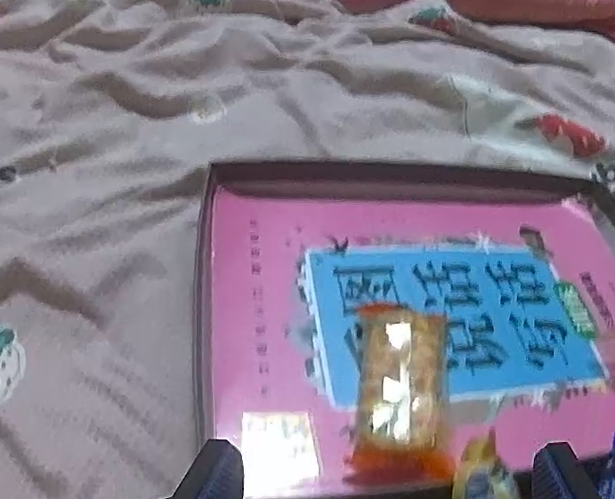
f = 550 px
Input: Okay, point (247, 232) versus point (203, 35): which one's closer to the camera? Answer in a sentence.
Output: Checking point (247, 232) against point (203, 35), the one with less depth is point (247, 232).
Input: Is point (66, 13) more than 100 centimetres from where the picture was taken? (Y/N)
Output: N
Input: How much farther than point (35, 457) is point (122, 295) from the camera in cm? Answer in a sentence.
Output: The front-to-back separation from point (35, 457) back to point (122, 295) is 8.2 centimetres.
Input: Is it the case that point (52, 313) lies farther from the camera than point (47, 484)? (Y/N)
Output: Y
